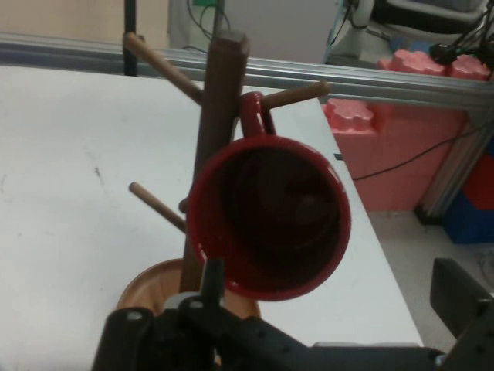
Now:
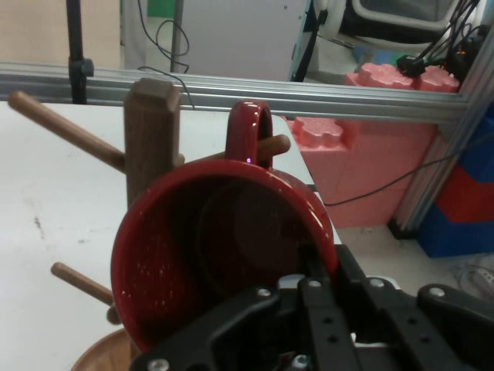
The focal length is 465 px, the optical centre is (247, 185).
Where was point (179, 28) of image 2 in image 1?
[221, 12]
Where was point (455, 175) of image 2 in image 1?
[482, 162]
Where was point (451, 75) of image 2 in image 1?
[484, 64]
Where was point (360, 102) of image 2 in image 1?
[391, 86]
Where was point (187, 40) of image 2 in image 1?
[229, 23]
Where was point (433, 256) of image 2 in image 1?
[458, 242]
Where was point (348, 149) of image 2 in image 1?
[378, 133]
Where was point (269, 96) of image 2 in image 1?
[304, 77]
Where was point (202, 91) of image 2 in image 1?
hidden
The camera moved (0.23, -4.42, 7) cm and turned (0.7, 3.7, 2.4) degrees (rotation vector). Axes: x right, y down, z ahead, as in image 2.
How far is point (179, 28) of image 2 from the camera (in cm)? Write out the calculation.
In image 1: (221, 12)
Lens distortion: small
Corrected for the turn = (221, 12) rotated by (-0.7, -3.7, -2.4) degrees = (184, 19)
Disparity in y = 19 − 28 = -9 px, too small to triangulate
Estimated depth ≈ 113.6 cm
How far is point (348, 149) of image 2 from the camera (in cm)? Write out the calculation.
In image 1: (378, 133)
Lens distortion: small
Corrected for the turn = (378, 133) rotated by (-0.7, -3.7, -2.4) degrees = (344, 135)
Disparity in y = 135 − 149 = -14 px
Pixels from centre = 135 − 185 = -50 px
Depth = (focal length × move down − pixels from centre × move ahead) ÷ disparity = (465 × (-4.42) − (-50) × 7) ÷ (-14) = (-2055.3 − (-350)) ÷ (-14) = -1705.3 ÷ (-14) = 121.8 cm
